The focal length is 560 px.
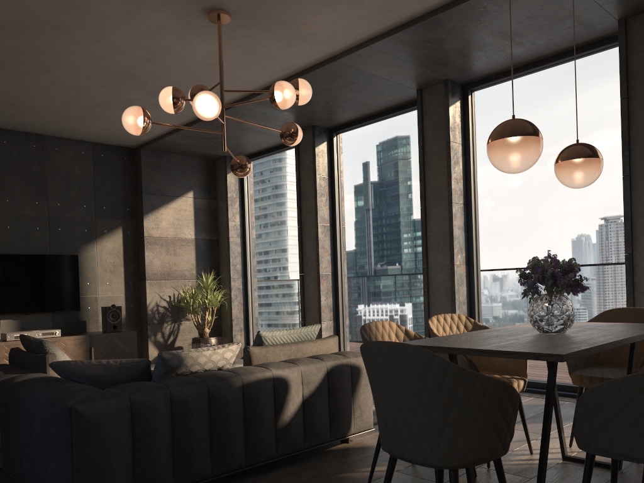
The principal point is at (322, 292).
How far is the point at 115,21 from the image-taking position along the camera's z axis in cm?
411

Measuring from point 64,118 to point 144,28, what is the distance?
262 centimetres

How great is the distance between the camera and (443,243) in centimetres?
552

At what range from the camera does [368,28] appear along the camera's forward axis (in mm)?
4373

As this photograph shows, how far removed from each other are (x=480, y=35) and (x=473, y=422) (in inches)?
144

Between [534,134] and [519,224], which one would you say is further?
[519,224]

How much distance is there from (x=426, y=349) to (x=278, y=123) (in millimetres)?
5348

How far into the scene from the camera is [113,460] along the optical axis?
8.06 feet

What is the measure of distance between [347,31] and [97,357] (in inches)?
188

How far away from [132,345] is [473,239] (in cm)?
442

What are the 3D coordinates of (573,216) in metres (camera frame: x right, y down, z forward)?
(2.20, -0.66, 4.86)

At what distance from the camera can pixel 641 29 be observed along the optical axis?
4189 mm

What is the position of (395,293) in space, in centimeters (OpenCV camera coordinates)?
(84, 1, 632)

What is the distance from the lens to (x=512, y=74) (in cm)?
247

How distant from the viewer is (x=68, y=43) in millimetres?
4440

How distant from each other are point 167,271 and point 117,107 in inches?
98.6

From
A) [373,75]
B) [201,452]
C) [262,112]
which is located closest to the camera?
[201,452]

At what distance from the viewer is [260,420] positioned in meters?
3.03

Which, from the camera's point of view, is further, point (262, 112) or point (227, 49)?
point (262, 112)

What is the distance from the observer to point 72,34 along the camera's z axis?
14.1 ft

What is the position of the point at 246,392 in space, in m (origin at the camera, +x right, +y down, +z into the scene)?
(-0.41, 0.54, 2.99)

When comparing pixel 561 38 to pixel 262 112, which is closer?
pixel 561 38

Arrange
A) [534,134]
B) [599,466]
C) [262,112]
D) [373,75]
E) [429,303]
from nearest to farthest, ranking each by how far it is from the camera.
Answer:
[534,134], [599,466], [373,75], [429,303], [262,112]
